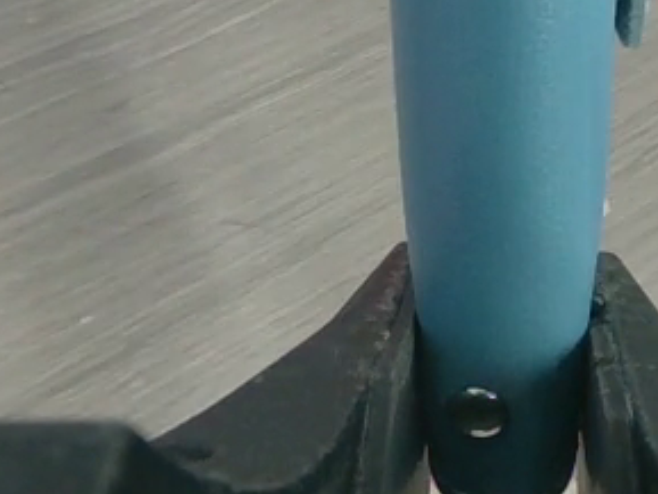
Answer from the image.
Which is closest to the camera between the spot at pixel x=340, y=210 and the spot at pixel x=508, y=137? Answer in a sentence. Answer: The nearer one is the spot at pixel x=508, y=137.
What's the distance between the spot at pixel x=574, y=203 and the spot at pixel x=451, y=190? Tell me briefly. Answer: Straight line: 0.012 meters.
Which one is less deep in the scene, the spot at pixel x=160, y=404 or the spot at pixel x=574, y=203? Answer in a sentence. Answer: The spot at pixel x=574, y=203 is the nearer one.
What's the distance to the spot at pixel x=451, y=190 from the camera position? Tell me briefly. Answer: Looks like 0.091 meters.
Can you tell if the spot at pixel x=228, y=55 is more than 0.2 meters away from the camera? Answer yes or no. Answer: Yes
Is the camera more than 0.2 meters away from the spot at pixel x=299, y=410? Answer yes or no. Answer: No
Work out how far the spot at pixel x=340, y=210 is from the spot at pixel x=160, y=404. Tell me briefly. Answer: approx 0.101 meters
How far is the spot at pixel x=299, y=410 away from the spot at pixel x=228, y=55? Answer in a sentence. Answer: That's roughly 0.341 meters.
